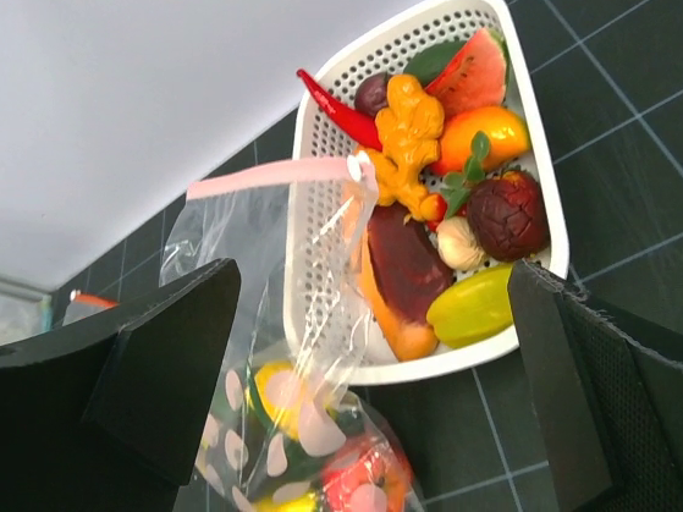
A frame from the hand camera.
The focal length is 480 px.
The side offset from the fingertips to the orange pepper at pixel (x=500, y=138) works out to 10.1 cm right.
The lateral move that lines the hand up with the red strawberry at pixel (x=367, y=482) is 0.7 cm left.
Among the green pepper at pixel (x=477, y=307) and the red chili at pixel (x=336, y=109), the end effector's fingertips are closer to the green pepper.
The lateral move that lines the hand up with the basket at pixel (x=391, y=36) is 1.2 cm right.
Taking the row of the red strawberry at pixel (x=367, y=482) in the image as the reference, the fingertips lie above it.
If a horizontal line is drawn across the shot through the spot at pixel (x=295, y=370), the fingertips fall above it.
